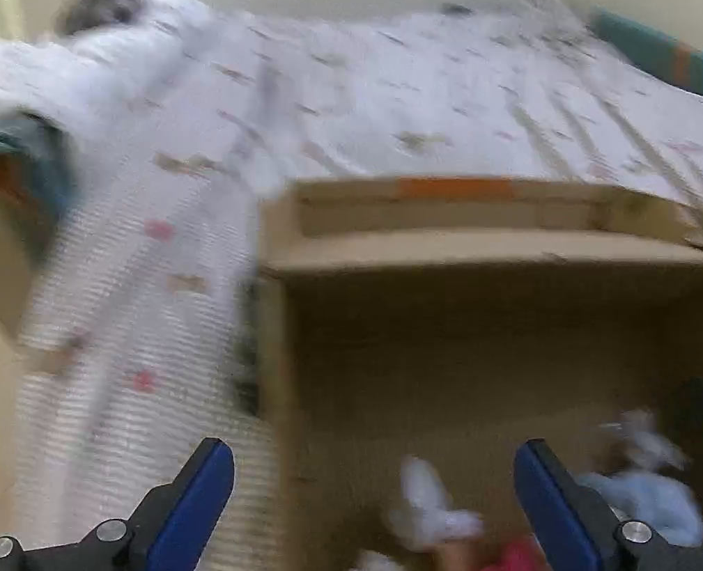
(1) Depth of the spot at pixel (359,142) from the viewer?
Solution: about 0.587 m
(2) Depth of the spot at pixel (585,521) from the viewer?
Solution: about 0.068 m
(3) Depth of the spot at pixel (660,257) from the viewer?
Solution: about 0.178 m
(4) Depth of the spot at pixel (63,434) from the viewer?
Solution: about 0.269 m
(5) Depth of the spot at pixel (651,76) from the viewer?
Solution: about 0.954 m
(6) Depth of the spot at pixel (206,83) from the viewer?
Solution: about 0.629 m
